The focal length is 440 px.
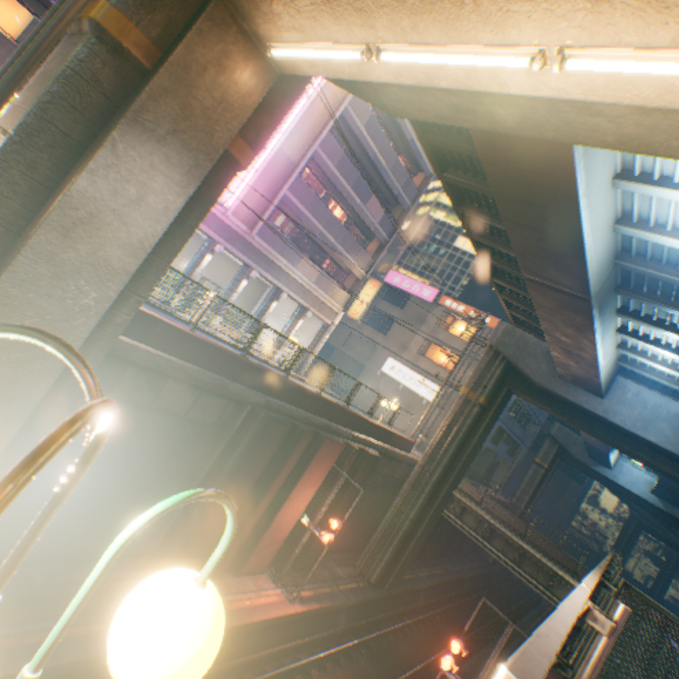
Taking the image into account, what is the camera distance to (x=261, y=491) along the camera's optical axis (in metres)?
16.2

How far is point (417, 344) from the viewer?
3974 cm

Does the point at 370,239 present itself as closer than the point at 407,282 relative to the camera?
Yes

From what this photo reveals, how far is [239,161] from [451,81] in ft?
14.7

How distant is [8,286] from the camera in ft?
21.3

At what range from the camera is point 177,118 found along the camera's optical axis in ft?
22.7

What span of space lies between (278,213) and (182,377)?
1710 centimetres

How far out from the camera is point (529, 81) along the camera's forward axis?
15.0 ft

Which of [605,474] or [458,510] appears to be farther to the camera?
[605,474]

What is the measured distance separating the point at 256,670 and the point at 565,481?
73368mm

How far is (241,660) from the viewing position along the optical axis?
14927 mm

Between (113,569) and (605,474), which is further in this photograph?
(605,474)

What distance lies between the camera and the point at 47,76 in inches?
255

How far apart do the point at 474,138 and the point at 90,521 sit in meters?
13.6

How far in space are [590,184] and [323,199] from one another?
2217cm

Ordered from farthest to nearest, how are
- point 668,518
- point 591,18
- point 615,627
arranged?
point 668,518 → point 591,18 → point 615,627

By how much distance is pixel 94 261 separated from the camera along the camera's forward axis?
7086 millimetres

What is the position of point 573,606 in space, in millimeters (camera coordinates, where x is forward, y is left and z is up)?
(2013, -1059, -1194)

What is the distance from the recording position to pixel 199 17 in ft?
21.6

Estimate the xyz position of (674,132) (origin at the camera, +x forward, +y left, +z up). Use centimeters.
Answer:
(476, -388, 240)

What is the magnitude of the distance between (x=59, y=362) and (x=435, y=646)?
25.0 metres

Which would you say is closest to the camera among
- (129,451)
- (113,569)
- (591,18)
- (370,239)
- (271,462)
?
(591,18)

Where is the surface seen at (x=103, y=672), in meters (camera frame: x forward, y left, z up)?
(11.36, 5.60, -7.91)
